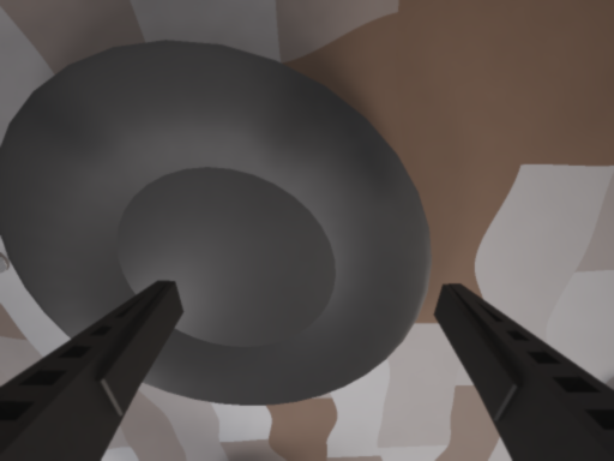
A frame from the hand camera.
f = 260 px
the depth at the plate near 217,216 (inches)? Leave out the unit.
5.3
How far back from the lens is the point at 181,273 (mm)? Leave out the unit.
152
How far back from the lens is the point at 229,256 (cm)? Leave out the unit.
14.5
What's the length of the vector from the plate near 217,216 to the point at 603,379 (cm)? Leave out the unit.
29.2
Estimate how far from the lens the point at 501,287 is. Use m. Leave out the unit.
0.154
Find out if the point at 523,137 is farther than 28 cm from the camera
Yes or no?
No.
